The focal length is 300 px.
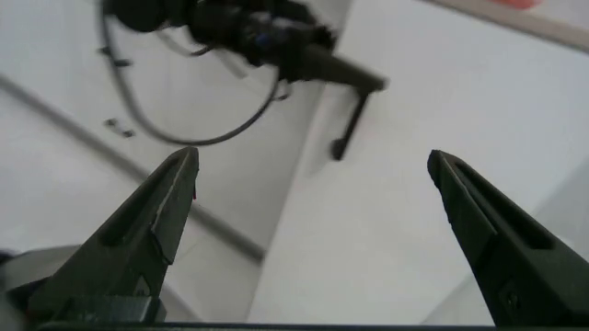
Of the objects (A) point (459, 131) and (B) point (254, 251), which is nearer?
(A) point (459, 131)

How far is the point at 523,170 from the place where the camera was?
1.481 ft

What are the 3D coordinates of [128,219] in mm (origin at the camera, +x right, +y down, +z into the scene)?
(-48, 16, 87)

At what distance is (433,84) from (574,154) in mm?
213

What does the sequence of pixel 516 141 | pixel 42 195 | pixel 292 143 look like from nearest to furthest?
pixel 516 141 → pixel 292 143 → pixel 42 195

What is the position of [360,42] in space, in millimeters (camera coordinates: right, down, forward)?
(113, -201, 498)

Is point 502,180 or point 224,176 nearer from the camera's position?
point 502,180

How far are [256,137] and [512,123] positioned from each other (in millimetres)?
492

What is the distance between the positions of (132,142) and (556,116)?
3.556 feet

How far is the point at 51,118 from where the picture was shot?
1.163m

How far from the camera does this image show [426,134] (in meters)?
0.500

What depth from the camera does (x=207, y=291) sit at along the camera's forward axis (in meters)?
0.786

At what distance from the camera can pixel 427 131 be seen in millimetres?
499

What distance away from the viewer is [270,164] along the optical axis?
0.724 meters

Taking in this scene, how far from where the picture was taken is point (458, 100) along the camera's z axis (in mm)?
461

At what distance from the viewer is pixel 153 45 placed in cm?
75.3

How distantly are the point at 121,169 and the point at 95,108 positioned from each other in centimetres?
23.2
